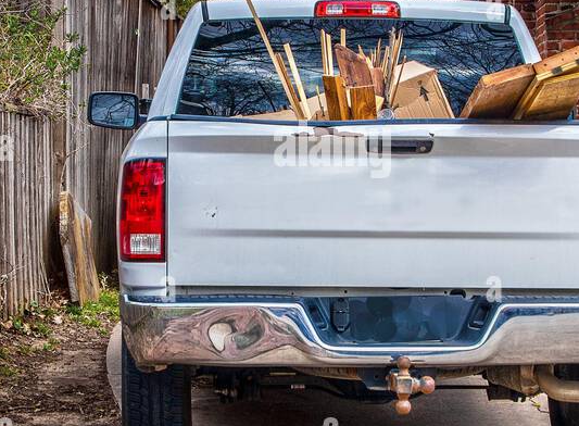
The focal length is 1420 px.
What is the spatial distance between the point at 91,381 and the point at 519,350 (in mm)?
3847

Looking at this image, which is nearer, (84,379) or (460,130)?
(460,130)

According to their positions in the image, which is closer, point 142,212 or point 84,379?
point 142,212

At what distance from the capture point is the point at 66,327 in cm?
1093

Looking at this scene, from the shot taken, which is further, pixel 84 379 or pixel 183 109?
pixel 84 379

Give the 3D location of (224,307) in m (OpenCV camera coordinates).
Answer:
(-0.25, 0.36, 5.40)

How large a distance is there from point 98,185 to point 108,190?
441mm

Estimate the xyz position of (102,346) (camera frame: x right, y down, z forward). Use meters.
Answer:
(-1.35, 0.96, 10.31)

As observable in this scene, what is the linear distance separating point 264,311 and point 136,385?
3.36 ft

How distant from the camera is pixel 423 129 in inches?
212

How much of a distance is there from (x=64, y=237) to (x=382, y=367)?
6478 mm

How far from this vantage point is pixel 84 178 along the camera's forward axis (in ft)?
41.9

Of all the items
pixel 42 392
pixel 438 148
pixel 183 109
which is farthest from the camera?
pixel 42 392

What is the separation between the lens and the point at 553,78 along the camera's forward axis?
5280 millimetres

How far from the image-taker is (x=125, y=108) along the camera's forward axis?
23.1 ft

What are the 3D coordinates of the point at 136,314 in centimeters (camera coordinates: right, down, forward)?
(-59, 39, 547)

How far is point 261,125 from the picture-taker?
536 cm

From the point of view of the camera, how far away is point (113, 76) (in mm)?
14243

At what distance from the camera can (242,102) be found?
21.6 ft

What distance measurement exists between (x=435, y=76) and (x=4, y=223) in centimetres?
478

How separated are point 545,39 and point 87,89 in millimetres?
4324

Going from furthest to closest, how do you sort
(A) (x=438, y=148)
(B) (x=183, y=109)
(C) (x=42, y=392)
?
(C) (x=42, y=392), (B) (x=183, y=109), (A) (x=438, y=148)

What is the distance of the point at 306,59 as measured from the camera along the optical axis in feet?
22.0
